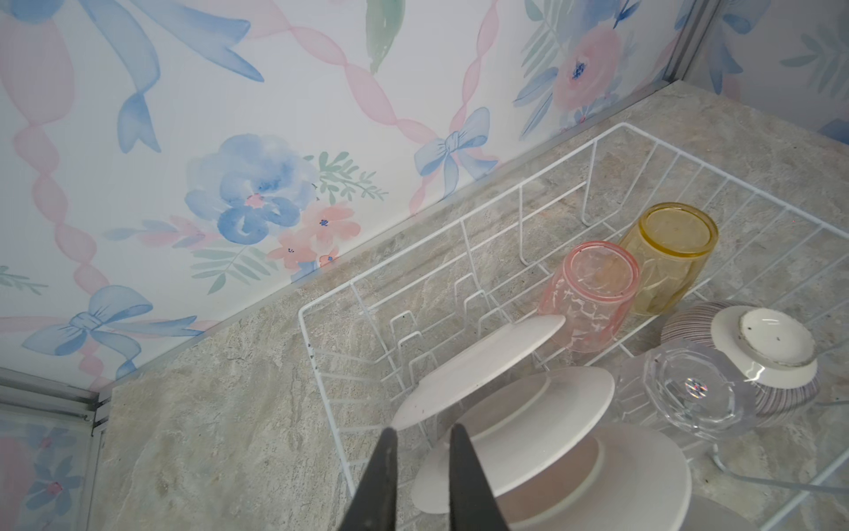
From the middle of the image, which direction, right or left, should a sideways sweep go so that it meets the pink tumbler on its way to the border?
right

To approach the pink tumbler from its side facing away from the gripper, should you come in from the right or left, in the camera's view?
right

